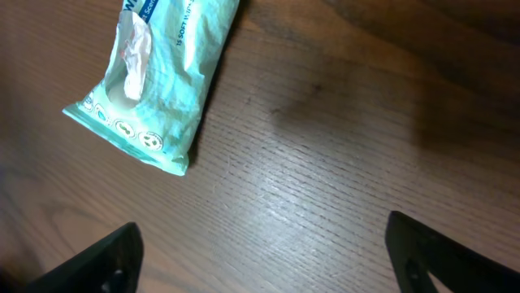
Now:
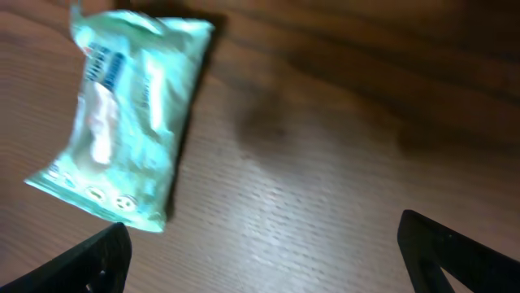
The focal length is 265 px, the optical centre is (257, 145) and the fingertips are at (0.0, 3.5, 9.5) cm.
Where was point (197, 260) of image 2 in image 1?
[214, 207]
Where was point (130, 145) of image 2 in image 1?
[161, 83]
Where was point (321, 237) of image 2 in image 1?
[341, 201]
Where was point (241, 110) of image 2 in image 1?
[277, 60]
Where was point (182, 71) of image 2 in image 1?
[219, 8]
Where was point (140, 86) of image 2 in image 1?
[176, 21]
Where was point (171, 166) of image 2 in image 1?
[199, 111]
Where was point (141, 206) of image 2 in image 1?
[167, 147]
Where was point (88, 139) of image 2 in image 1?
[123, 73]
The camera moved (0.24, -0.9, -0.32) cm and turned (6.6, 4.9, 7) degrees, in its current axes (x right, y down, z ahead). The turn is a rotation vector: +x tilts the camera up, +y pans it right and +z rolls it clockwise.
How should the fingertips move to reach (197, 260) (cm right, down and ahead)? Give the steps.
Same point in image 1: (214, 207)
Lens distortion: small
Without the rotation = (214, 207) rotated by (-6.6, -4.9, -7) degrees = (199, 248)
Disparity in y = 248 - 260 = -12 px
Pixels from centre = 248 - 145 = 103 px
Depth = (focal length * move down - pixels from centre * move ahead) / disparity = (265 * (-0.9) - 103 * (-0.32)) / (-12) = (-238.5 - (-32.96)) / (-12) = -205.54 / (-12) = 17.1 cm
Right of the camera = (x - centre x) * depth / focal length = (197 - 257) * 17.1 / 265 = -3.9 cm
Down from the camera = (y - centre y) * depth / focal length = (260 - 145) * 17.1 / 265 = 7.4 cm
Offset = (right, down, depth) - fingertips = (-3.9, 7.4, 17.1) - (0.0, 3.5, 9.5) = (-3.9, 3.9, 7.6) cm
Would closing now pinch that exact spot? no
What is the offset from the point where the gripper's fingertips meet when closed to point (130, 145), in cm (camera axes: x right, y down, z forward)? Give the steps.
Same point in image 1: (161, 83)
Lens distortion: small
Without the rotation = (161, 83) rotated by (-6.6, -4.9, -7) degrees = (131, 126)
Disparity in y = 126 - 145 = -19 px
Pixels from centre = 126 - 145 = -19 px
Depth = (focal length * move down - pixels from centre * move ahead) / disparity = (265 * (-0.9) - (-19) * (-0.32)) / (-19) = (-238.5 - 6.08) / (-19) = -244.58 / (-19) = 12.9 cm
Right of the camera = (x - centre x) * depth / focal length = (130 - 257) * 12.9 / 265 = -6.2 cm
Down from the camera = (y - centre y) * depth / focal length = (145 - 145) * 12.9 / 265 = 0.0 cm
Offset = (right, down, depth) - fingertips = (-6.2, 0.0, 12.9) - (0.0, 3.5, 9.5) = (-6.2, -3.5, 3.4) cm
Would closing now pinch that exact spot? no
